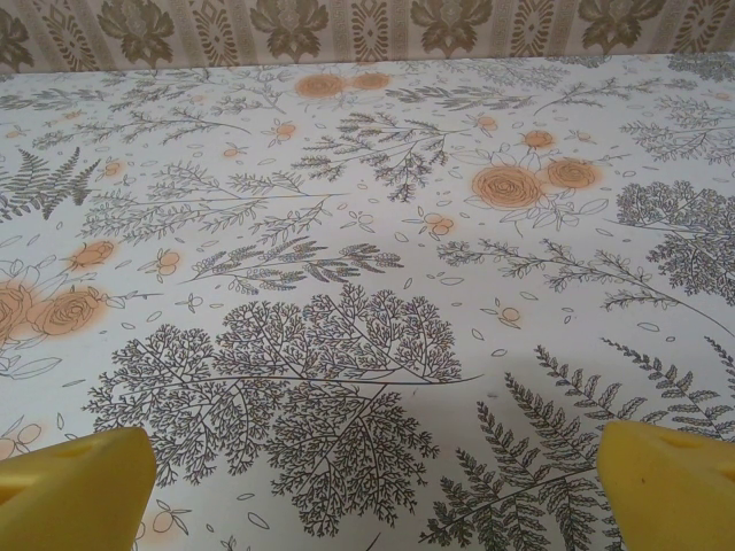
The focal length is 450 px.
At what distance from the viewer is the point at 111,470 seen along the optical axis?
8.1 centimetres

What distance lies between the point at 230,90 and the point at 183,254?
185 millimetres

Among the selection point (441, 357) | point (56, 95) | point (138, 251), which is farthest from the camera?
point (56, 95)

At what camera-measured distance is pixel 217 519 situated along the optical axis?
153mm

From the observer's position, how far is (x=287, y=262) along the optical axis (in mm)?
232

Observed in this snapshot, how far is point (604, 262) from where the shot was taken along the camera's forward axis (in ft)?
0.724

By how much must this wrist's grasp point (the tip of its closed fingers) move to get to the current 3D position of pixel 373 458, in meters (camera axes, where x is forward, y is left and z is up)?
(0.071, 0.000, -0.032)

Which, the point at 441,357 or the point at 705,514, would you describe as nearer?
the point at 705,514

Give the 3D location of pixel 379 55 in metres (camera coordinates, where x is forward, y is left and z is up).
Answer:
(0.416, -0.008, 0.204)

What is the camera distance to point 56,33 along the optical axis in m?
0.415

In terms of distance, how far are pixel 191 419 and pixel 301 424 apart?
0.045 m

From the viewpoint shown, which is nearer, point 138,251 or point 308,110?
point 138,251

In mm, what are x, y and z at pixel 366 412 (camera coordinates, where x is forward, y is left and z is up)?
(176, 2, -54)

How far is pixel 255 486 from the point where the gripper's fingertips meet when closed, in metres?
0.089

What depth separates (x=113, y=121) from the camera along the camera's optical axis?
33.9cm

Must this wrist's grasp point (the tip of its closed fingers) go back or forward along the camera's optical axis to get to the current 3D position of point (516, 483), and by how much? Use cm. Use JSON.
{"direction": "forward", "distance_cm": 6.3}

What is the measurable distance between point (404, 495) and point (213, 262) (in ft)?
0.488

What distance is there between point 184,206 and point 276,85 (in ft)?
0.498

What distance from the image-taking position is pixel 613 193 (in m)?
0.254

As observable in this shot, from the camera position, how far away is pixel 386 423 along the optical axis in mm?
173

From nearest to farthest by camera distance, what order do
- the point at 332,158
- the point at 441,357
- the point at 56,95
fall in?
the point at 441,357, the point at 332,158, the point at 56,95

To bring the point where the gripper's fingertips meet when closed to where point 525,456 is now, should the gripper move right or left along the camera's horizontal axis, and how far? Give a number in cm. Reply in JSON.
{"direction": "right", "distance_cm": 5.5}

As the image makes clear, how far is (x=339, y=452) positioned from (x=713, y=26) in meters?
0.467

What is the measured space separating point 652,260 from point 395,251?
0.419 ft

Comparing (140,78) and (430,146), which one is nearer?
(430,146)

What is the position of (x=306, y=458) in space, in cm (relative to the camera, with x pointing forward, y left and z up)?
(16.6, 2.4, -6.8)

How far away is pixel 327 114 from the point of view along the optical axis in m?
0.328
